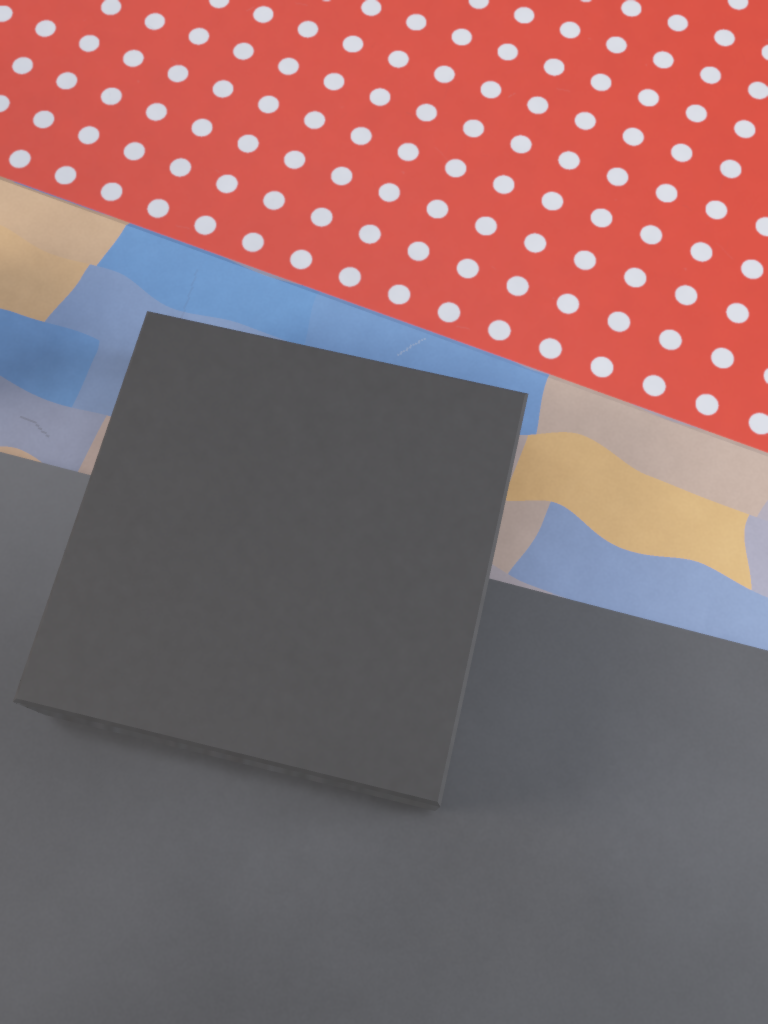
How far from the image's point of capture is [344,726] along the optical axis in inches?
8.55

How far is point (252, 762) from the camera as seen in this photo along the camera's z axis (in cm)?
22.2

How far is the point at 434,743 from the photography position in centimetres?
21.6

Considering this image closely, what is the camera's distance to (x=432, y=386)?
0.241 m

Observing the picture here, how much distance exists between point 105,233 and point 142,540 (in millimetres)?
98

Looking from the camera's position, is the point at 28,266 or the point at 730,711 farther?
the point at 28,266

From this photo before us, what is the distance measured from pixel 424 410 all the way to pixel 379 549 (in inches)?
1.35

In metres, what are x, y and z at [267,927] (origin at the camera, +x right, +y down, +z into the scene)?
(-0.025, 0.090, 0.228)

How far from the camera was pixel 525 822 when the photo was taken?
0.235m

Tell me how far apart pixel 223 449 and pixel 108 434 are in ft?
0.086

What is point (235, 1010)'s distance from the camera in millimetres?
223

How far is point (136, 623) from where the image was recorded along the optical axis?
224mm

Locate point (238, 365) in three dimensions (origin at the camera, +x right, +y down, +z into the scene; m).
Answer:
(-0.033, -0.034, 0.242)

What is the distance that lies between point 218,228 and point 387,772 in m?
1.037

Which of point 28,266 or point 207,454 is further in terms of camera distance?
point 28,266

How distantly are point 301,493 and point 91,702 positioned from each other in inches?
2.46

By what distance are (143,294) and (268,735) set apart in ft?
0.409

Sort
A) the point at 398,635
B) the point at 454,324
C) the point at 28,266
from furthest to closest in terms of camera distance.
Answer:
the point at 454,324
the point at 28,266
the point at 398,635

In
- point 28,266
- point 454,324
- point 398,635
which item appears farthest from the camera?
point 454,324

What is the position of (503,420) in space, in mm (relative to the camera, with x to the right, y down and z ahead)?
(27, -21, 238)

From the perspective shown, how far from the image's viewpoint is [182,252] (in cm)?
28.0

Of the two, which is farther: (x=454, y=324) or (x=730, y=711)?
(x=454, y=324)

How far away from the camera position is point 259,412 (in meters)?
0.239
